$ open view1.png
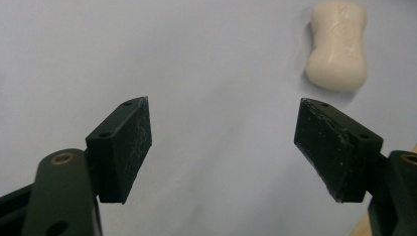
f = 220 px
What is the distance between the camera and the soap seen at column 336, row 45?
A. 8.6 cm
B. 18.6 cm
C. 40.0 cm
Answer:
B
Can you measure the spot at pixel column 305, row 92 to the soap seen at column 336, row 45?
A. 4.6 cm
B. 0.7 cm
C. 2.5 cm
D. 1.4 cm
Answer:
A
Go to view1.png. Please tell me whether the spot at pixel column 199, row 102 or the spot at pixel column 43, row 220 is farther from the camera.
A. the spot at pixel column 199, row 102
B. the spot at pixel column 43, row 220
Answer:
A
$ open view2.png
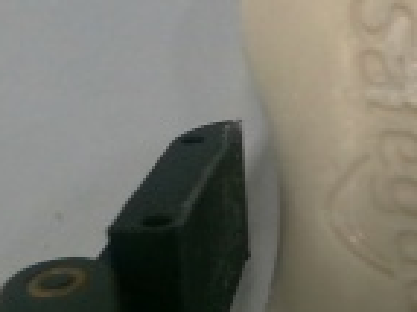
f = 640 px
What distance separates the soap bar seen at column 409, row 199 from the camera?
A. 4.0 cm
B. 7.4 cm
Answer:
B
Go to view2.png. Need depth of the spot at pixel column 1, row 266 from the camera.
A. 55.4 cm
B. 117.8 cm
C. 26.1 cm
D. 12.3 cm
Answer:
D
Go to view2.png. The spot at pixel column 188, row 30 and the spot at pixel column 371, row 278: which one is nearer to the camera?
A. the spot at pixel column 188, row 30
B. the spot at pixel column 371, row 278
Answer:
B
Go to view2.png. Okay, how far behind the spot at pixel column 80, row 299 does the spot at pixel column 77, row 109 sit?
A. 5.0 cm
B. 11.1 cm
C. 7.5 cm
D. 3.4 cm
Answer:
A
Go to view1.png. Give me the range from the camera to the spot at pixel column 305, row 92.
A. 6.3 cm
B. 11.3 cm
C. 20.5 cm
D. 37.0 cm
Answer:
C
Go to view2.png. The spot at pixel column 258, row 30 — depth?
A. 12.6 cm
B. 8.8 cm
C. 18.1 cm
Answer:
B
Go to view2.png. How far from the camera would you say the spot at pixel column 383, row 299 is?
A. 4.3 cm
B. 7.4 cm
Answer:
B
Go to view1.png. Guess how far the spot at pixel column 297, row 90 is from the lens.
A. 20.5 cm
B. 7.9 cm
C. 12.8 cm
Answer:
A
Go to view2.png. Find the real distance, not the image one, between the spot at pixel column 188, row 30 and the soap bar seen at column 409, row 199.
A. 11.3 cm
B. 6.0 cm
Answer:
B
